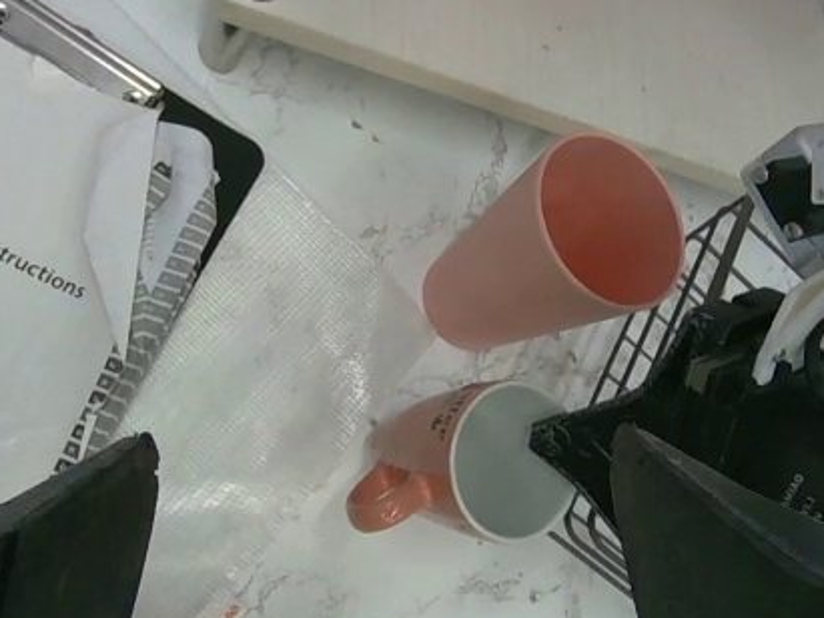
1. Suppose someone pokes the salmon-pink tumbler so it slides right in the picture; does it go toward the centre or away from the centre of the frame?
Away from the centre
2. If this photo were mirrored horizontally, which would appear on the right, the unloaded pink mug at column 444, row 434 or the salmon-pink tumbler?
The unloaded pink mug
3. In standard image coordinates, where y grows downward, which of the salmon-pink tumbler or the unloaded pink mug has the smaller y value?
The salmon-pink tumbler
